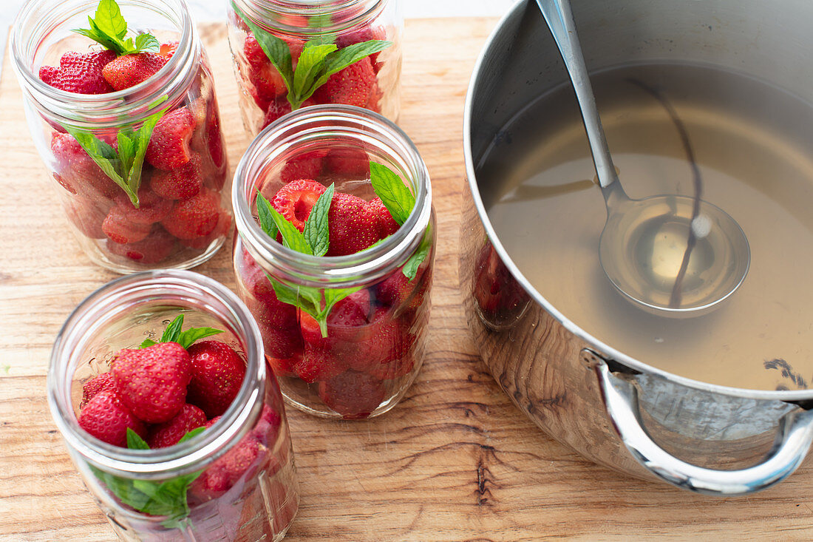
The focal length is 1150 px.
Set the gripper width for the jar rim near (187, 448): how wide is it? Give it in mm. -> Approx. 88 mm
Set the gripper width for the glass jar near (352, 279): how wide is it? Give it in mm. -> Approx. 86 mm
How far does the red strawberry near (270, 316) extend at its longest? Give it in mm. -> Approx. 56 mm
